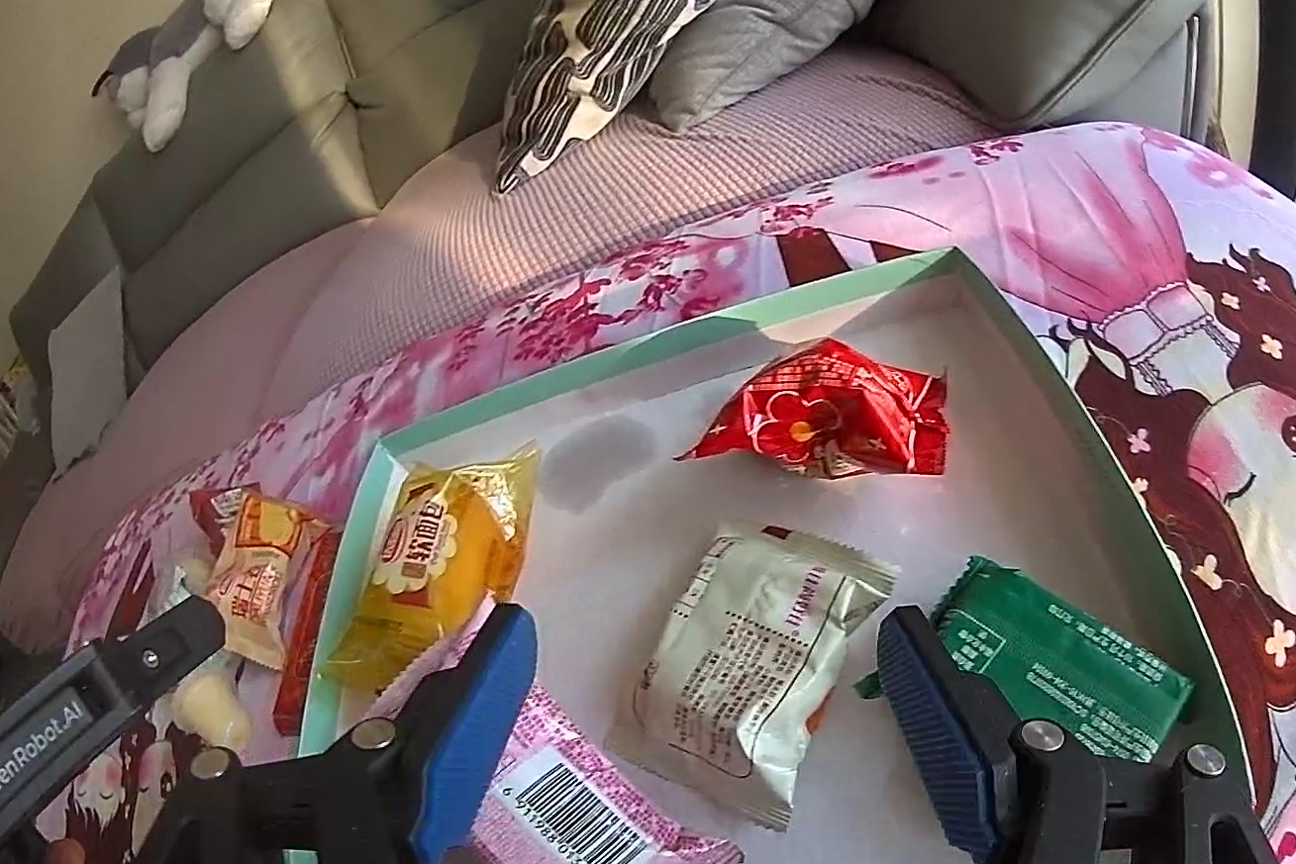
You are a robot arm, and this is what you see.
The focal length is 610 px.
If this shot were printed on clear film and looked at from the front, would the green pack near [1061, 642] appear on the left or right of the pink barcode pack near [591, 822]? right
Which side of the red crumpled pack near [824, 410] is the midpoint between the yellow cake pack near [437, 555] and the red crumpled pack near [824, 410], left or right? left
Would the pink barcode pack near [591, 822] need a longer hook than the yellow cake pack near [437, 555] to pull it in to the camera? no
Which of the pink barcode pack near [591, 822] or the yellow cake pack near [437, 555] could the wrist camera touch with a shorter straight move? the pink barcode pack
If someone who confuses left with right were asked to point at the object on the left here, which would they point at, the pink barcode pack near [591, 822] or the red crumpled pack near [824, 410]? the red crumpled pack
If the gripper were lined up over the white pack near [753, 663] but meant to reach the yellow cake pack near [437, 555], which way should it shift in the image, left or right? left
